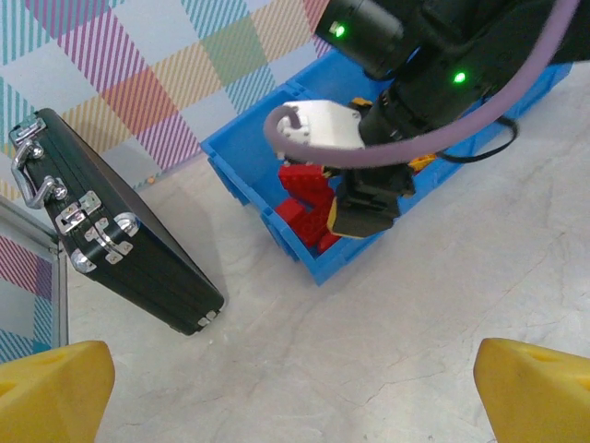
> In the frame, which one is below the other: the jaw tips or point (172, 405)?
point (172, 405)
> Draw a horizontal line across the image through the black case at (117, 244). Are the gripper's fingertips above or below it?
below
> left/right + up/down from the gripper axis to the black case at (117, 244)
14.5 centimeters left, then 7.7 centimeters down
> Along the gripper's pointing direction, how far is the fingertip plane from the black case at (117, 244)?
19.7 centimeters
